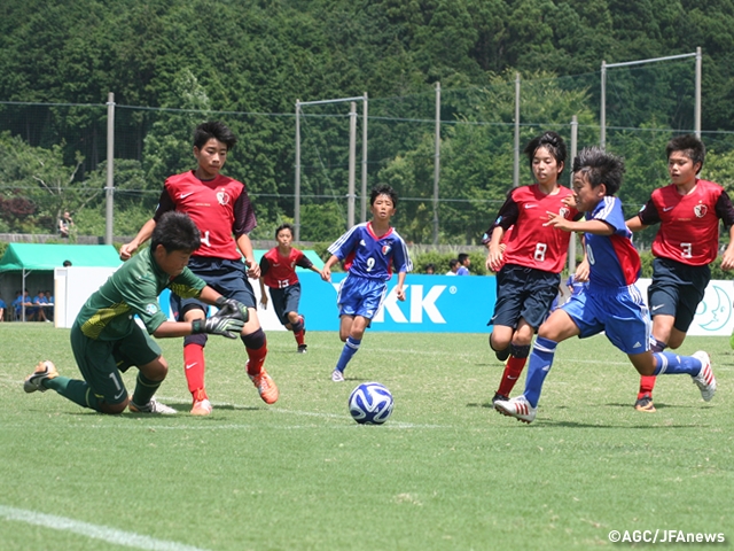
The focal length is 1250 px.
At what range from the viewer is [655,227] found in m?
42.2

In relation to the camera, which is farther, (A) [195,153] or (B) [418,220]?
(B) [418,220]

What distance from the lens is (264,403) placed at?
10109 millimetres

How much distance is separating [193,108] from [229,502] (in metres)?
56.2

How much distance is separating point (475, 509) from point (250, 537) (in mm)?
1115

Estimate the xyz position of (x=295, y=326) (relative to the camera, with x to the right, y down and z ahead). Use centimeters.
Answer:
(-110, 78, 1922)

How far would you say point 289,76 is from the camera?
72.5m

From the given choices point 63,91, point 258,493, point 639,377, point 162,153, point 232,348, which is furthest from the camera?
point 63,91

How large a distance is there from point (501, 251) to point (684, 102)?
31756mm

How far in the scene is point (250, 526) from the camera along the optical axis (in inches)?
189

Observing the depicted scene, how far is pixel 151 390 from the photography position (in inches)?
348

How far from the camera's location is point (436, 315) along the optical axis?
28.7m

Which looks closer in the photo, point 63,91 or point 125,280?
point 125,280

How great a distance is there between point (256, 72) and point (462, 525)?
6666 cm

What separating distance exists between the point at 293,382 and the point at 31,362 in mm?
3864

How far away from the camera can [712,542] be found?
468 centimetres

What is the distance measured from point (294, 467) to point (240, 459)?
342mm

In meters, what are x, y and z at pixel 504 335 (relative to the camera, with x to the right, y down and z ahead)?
(1.11, 0.49, 10.09)

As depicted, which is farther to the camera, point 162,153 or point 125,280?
point 162,153

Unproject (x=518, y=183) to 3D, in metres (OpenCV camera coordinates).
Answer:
(5.29, -3.21, 43.50)

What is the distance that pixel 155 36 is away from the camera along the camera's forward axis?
70438mm

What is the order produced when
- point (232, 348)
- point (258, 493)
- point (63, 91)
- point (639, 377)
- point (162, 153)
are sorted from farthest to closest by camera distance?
point (63, 91) > point (162, 153) > point (232, 348) > point (639, 377) > point (258, 493)

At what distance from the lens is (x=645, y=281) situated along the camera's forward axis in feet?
92.7
